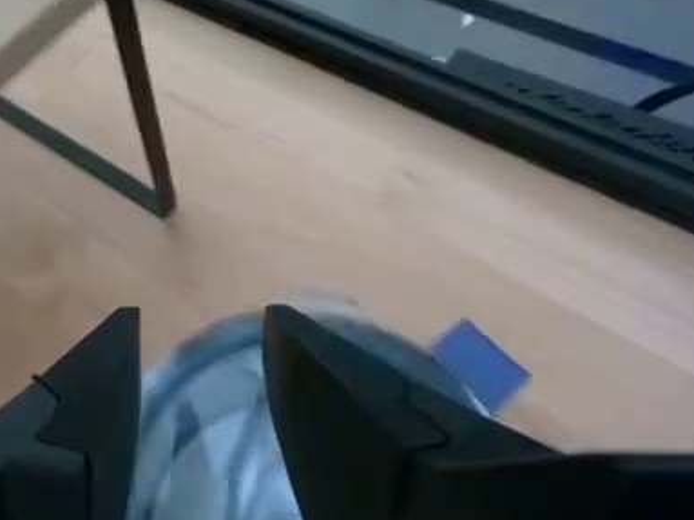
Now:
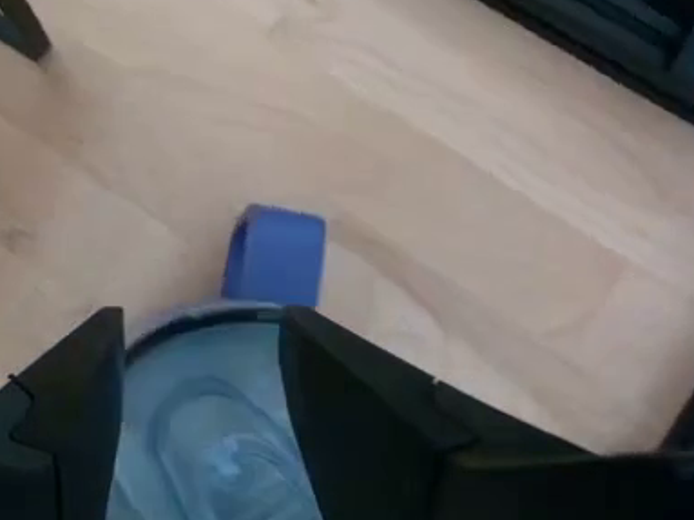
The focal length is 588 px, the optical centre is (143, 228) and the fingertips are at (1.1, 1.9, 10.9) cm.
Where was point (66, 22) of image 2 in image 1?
[188, 188]
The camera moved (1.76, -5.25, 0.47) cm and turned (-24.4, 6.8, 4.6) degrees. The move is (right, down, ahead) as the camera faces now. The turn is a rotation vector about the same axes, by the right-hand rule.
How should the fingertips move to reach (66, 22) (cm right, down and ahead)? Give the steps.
In image 1: (188, 188)
Lens distortion: small
Without the rotation = (188, 188) rotated by (24.4, -6.8, -4.6) degrees = (103, -89)
Disparity in y = -89 - 22 = -111 px
Pixels from centre = -89 - 228 = -317 px
Depth = (focal length · move down - pixels from centre · move ahead) / disparity = (588 · (-5.25) - (-317) · 0.47) / (-111) = (-3087 - (-148.99)) / (-111) = -2938.01 / (-111) = 26.5 cm
Right of the camera = (x - centre x) · depth / focal length = (66 - 143) · 26.5 / 588 = -3.5 cm
Down from the camera = (y - centre y) · depth / focal length = (22 - 228) · 26.5 / 588 = -9.3 cm
Offset = (right, down, depth) - fingertips = (-3.5, -9.3, 26.5) - (1.1, 1.9, 10.9) = (-4.6, -11.2, 15.6) cm
Between the fingers? no
